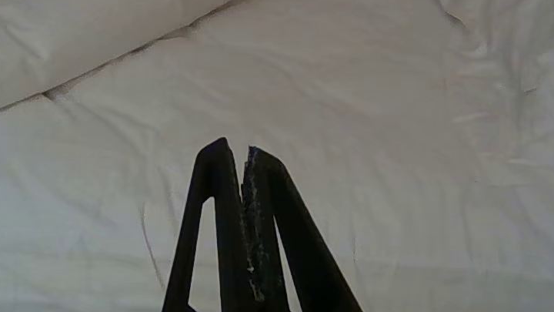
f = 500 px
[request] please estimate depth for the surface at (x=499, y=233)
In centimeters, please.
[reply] 43.7 centimeters
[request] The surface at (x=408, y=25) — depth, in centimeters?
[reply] 65.5 centimeters
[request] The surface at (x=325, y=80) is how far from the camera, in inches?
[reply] 21.6 inches
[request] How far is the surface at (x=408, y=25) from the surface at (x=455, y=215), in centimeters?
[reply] 30.6 centimeters
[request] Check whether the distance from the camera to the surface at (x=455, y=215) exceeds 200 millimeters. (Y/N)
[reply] Y
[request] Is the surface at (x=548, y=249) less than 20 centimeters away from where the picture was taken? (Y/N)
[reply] N
